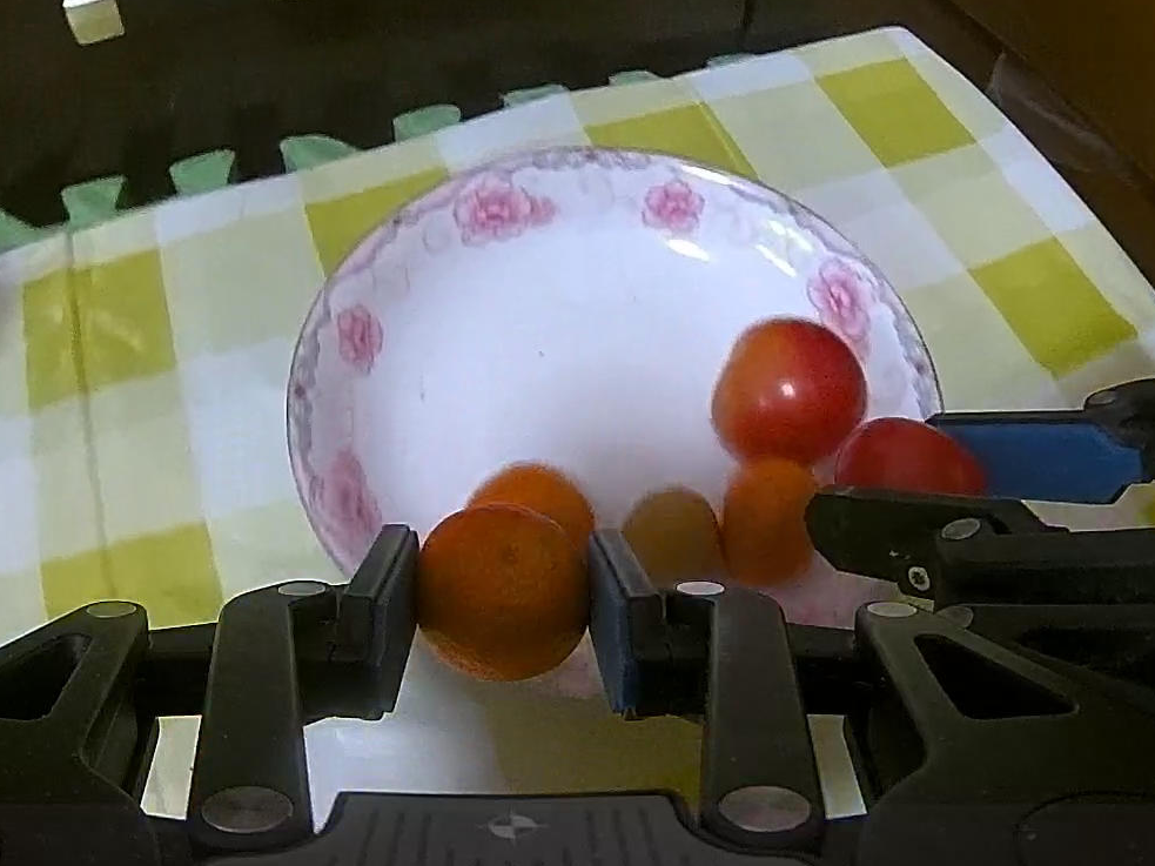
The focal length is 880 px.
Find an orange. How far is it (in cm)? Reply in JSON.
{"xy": [503, 595], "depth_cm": 13.8}
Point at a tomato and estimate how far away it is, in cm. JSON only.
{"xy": [791, 394], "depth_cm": 22.3}
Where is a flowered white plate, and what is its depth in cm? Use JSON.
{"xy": [556, 309], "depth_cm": 28.3}
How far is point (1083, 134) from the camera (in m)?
0.698
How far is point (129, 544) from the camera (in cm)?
23.7
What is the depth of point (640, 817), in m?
0.060
